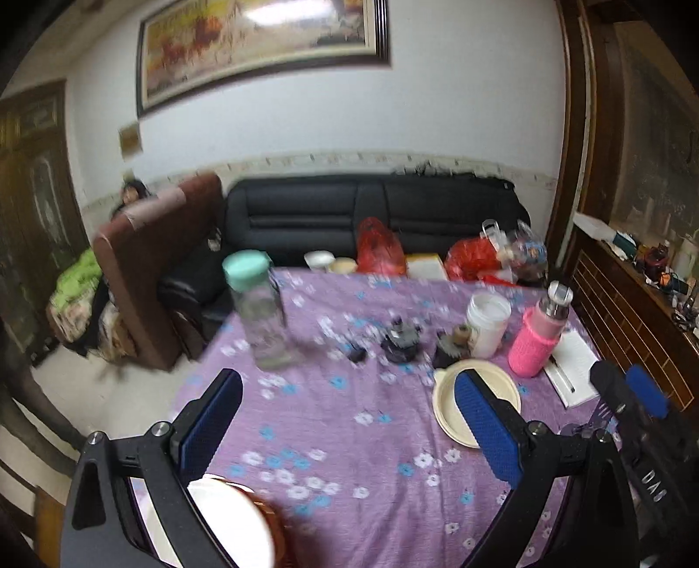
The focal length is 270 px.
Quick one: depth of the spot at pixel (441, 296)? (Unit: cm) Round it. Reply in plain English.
Somewhere near 64 cm.
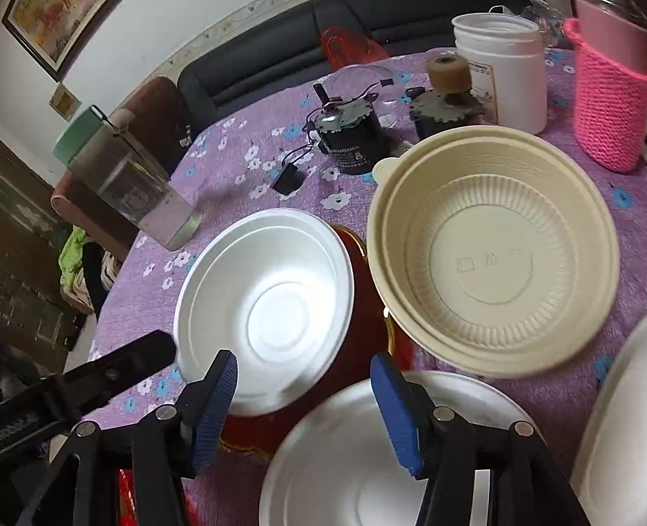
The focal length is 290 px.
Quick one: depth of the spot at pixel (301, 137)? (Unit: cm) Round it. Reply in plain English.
Somewhere near 33 cm.
